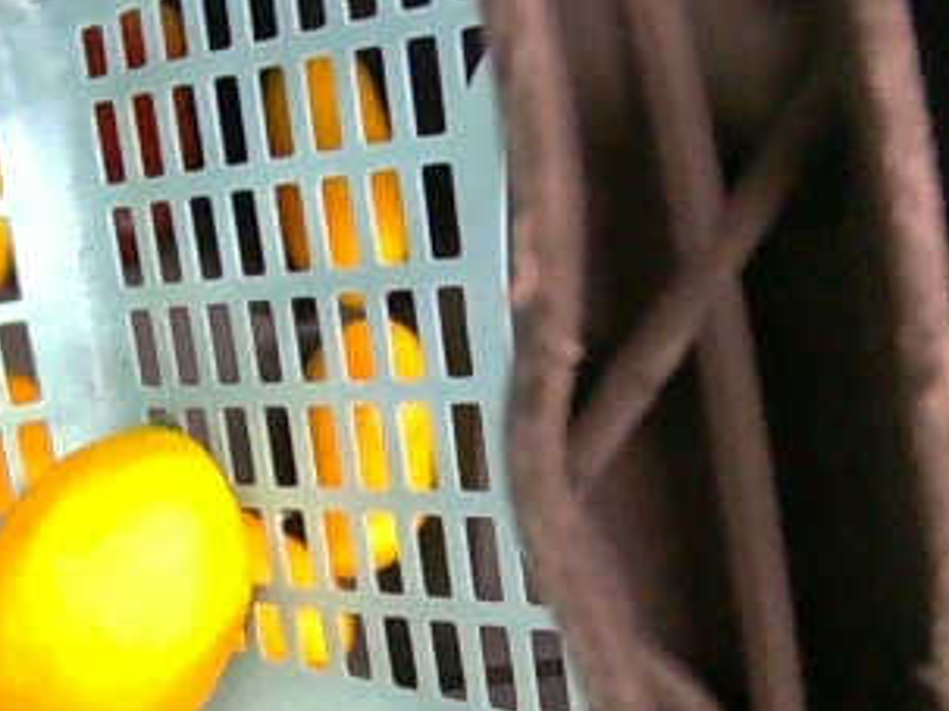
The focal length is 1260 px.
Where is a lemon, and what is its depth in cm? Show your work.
Position in the image: (104, 593)
Edge pixels: (3, 518), (223, 668)
Span in pixels = sqrt((223 - 3)^2 + (668 - 518)^2) = 266 px
True span: about 6.4 cm
Distance = focal length * true span / span in pixels = 1260 * 6.4 / 266 = 30.3 cm
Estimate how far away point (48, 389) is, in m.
0.32
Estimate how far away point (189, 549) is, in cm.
30.3
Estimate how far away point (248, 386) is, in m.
0.31
